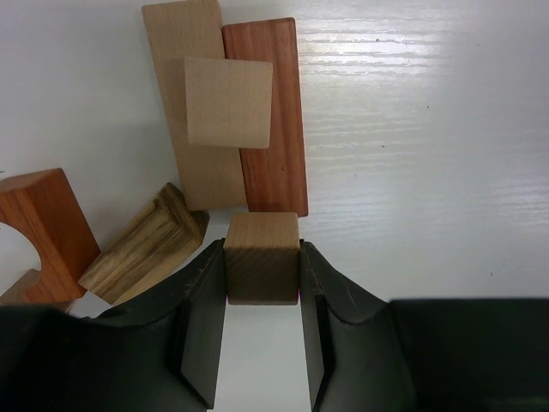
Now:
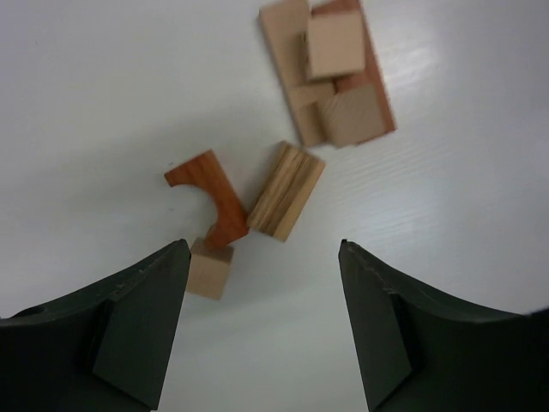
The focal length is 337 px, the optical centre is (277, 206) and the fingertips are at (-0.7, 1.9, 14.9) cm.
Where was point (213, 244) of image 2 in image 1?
[31, 299]
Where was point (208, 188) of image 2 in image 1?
[27, 232]
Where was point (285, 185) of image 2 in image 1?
[141, 253]
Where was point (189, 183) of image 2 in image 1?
[1, 220]
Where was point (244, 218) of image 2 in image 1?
[78, 276]
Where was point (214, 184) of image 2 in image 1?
[38, 230]
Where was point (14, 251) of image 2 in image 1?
out of view
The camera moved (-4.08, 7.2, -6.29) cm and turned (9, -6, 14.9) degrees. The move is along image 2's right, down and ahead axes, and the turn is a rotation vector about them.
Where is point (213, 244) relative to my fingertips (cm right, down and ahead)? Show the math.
In image 1: (31, 299)
Lens distortion: small
Without the rotation = (31, 299) rotated by (-9, 6, -14.9) degrees = (104, 408)
Shift in y = 408 - 244 = 164 px
Pixels from centre = 408 - 206 = 202 px
Depth = (focal length × move down - pixels from centre × move ahead) / shift = (337 × 7.2 - 202 × (-6.29)) / 164 = (2426.4 - (-1270.58)) / 164 = 3696.98 / 164 = 22.5 cm
Right of the camera = (x - centre x) × depth / focal length = (213 - 277) × 22.5 / 337 = -4.3 cm
Down from the camera = (y - centre y) × depth / focal length = (244 - 206) × 22.5 / 337 = 2.5 cm
From the fingertips = (right, down, depth) - fingertips = (-4.3, 2.5, 22.5) - (-0.7, 1.9, 14.9) = (-3.6, 0.6, 7.6) cm
Is that point where the fingertips would close? no
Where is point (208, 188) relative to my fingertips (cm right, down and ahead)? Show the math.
In image 1: (27, 232)
Lens distortion: small
Without the rotation = (27, 232) rotated by (-9, 6, -14.9) degrees = (90, 340)
Shift in y = 340 - 188 = 152 px
Pixels from centre = 340 - 206 = 134 px
Depth = (focal length × move down - pixels from centre × move ahead) / shift = (337 × 7.2 - 134 × (-6.29)) / 152 = (2426.4 - (-842.86)) / 152 = 3269.26 / 152 = 21.5 cm
Right of the camera = (x - centre x) × depth / focal length = (208 - 277) × 21.5 / 337 = -4.4 cm
Down from the camera = (y - centre y) × depth / focal length = (188 - 206) × 21.5 / 337 = -1.1 cm
From the fingertips = (right, down, depth) - fingertips = (-4.4, -1.1, 21.5) - (-0.7, 1.9, 14.9) = (-3.7, -3.0, 6.6) cm
Is that point where the fingertips would close? no
